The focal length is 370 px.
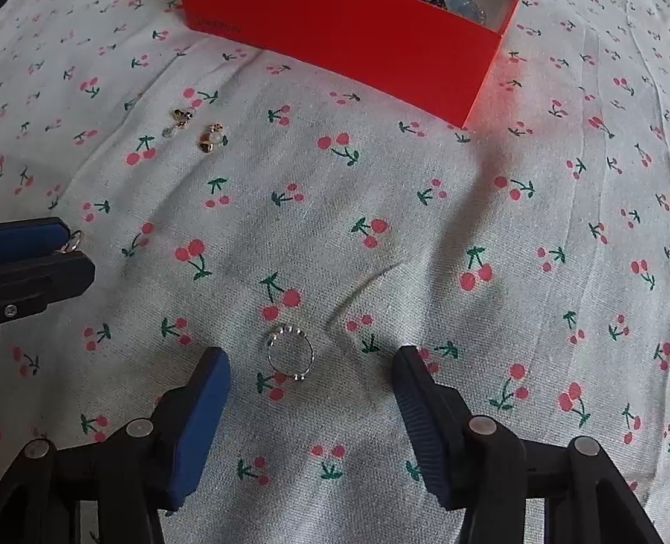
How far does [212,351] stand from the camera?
0.109 metres

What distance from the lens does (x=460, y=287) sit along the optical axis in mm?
130

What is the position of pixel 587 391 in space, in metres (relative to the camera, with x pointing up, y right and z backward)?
(-0.046, 0.097, -0.113)

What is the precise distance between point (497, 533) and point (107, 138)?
209mm

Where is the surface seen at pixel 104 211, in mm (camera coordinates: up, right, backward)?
(26, -100, -138)

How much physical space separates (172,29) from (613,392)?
0.993 ft

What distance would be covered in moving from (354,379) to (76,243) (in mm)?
126

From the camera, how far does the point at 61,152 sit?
149mm

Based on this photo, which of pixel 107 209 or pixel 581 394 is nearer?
pixel 581 394

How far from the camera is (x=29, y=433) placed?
0.100 metres

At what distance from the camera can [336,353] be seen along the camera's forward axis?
0.385 feet

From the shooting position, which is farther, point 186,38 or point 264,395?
point 186,38

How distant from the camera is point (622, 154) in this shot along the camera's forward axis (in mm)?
153

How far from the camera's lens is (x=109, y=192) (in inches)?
5.56

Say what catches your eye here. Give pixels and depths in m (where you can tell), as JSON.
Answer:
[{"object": "silver beaded ring", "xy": [290, 354]}, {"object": "red box", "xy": [355, 29], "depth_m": 0.140}]

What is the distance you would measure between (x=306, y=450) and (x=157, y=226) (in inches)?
4.01

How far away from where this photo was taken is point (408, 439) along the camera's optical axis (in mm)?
106

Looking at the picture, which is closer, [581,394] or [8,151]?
[581,394]
